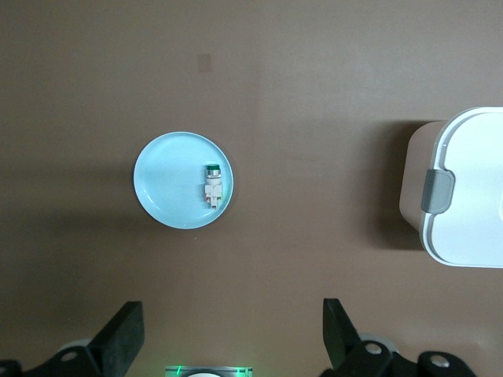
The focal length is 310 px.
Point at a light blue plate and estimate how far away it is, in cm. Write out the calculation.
Position in the image: (170, 168)
Endpoints: (134, 180), (233, 180)
Span in pixels = 233 − 134 = 99 px
Actual span ≈ 18.6 cm
Distance = focal length × actual span ÷ span in pixels = 310 × 18.6 ÷ 99 = 58.2 cm
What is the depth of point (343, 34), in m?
0.53
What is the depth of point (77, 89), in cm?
54.3
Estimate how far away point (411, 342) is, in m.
0.67
